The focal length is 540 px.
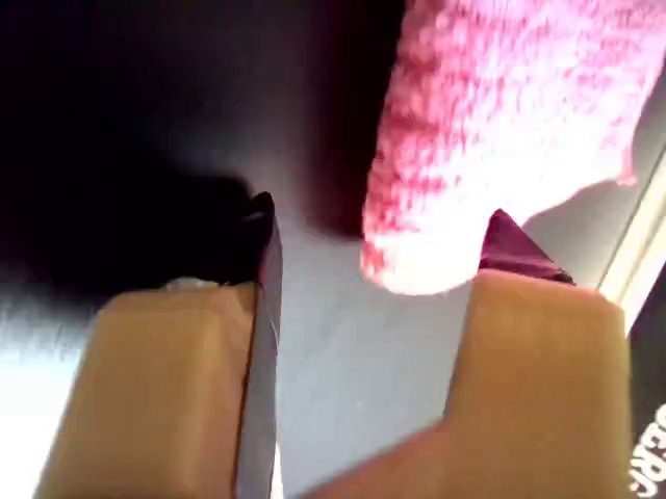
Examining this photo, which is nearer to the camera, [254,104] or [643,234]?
[254,104]

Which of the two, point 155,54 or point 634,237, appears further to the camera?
point 634,237

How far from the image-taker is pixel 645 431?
0.42 metres

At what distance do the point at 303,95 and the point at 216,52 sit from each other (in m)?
0.03

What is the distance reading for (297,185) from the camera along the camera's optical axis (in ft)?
0.48

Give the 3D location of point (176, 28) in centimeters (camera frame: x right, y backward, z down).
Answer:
(-3.3, -11.0, -5.0)

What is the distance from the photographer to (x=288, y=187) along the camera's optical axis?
0.473ft

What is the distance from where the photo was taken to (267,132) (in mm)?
133

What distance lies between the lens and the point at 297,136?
0.14m

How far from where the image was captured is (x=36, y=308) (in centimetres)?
11.9

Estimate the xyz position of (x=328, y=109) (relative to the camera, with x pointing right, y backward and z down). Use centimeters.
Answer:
(-0.3, -14.0, -4.2)

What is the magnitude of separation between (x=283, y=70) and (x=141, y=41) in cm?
3.4

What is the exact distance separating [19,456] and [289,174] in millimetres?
99

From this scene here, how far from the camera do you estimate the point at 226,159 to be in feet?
0.43

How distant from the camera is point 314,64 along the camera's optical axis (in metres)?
0.13

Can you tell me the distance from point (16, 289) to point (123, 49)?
0.06 metres

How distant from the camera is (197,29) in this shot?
11.2cm

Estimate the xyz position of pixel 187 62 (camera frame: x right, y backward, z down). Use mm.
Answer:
(-32, -114, -44)

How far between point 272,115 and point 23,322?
0.243 feet

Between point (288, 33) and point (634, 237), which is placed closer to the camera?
point (288, 33)

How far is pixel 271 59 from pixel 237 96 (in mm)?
12
